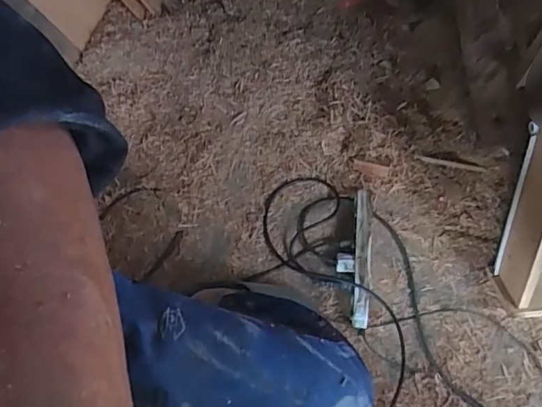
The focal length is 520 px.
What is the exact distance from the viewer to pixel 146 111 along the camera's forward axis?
1.154m

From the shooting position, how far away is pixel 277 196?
1088mm

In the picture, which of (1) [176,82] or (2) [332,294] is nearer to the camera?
(2) [332,294]

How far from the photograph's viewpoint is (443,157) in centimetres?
110.5

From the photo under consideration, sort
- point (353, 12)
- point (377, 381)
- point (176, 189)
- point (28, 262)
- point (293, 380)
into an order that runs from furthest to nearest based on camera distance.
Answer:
point (353, 12), point (176, 189), point (377, 381), point (293, 380), point (28, 262)

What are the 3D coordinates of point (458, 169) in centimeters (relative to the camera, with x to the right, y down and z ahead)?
(39.0, -7.0, 109.3)

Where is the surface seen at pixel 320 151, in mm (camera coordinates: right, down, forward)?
(107, -111, 1117)

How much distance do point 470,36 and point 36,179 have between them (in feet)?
3.749

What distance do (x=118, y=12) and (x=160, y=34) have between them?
0.130m

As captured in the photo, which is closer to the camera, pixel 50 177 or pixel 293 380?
pixel 50 177

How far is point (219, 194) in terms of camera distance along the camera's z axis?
1.093m

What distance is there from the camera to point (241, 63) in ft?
3.716

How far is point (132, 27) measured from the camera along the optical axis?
1188 mm

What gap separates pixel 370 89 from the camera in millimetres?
1133

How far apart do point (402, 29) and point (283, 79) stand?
0.954 feet

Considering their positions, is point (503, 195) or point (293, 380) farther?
point (503, 195)

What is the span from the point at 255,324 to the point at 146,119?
0.798 m

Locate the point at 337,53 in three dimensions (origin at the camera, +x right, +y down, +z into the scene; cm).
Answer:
(14.3, -32.3, 112.7)

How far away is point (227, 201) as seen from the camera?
108.7cm

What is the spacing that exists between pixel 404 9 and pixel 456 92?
0.727 ft

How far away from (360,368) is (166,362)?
7.64 inches

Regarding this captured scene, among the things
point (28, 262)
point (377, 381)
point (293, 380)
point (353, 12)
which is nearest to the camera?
point (28, 262)

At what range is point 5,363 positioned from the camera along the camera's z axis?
0.137 meters
